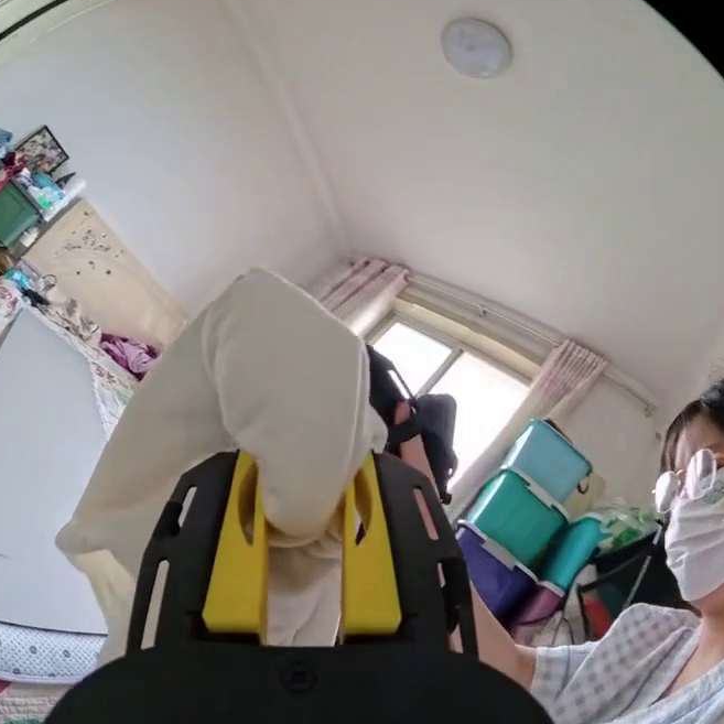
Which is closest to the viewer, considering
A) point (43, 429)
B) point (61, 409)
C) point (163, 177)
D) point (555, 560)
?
point (43, 429)

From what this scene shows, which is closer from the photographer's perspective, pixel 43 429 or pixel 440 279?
pixel 43 429

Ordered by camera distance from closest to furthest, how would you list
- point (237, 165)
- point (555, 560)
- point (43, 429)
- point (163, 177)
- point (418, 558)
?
1. point (418, 558)
2. point (43, 429)
3. point (555, 560)
4. point (163, 177)
5. point (237, 165)

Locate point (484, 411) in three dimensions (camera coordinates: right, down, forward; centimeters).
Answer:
(90.7, 32.8, 219.2)

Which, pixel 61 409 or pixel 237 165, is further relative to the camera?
pixel 237 165

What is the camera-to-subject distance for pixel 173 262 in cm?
198.4

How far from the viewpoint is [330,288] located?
2886mm

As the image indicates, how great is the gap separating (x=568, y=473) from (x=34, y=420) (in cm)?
183.1

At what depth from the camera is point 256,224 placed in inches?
94.14

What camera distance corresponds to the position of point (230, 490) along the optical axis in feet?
0.268

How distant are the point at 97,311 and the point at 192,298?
30.31 inches

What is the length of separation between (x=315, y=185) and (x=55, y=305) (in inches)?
90.94

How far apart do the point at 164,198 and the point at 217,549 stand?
95.85 inches

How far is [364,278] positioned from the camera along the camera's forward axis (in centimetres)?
287.9

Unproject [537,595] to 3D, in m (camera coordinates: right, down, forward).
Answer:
(0.688, 0.779, 0.818)

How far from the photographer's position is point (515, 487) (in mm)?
1124

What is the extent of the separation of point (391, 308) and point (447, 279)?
0.572m

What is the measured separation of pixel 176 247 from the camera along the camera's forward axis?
1957 mm

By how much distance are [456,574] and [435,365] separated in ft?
8.372

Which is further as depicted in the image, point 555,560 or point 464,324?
point 464,324

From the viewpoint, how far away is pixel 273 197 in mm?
2397

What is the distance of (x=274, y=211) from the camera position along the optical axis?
2.464 m

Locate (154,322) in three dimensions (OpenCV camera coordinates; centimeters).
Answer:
(-151.4, -36.9, 198.8)
